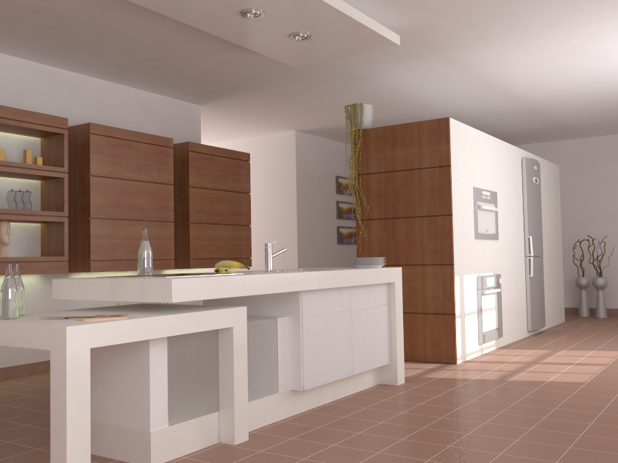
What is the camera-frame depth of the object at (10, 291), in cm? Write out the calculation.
Opposite edges: (9, 264), (9, 318)
Physical size across the view: about 22.9 cm
Apparent size = 318 - 264 = 54 px
Focal length: about 650 px
Depth = focal length * physical size / apparent size = 650 * 22.9 / 54 = 275.6 cm
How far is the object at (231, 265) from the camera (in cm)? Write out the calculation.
Opposite edges: (215, 265), (246, 266)
Physical size across the view: about 17.6 cm
Apparent size = sqrt((246 - 215)^2 + (266 - 265)^2) = 31 px
Depth = focal length * physical size / apparent size = 650 * 17.6 / 31 = 369.0 cm
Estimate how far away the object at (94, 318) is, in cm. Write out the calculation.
Opposite edges: (68, 319), (128, 315)
Physical size across the view: about 24.5 cm
Apparent size = sqrt((128 - 68)^2 + (319 - 315)^2) = 60 px
Depth = focal length * physical size / apparent size = 650 * 24.5 / 60 = 265.4 cm
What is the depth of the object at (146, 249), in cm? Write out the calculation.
Opposite edges: (145, 228), (145, 275)
Physical size across the view: about 23.1 cm
Apparent size = 275 - 228 = 47 px
Depth = focal length * physical size / apparent size = 650 * 23.1 / 47 = 319.5 cm
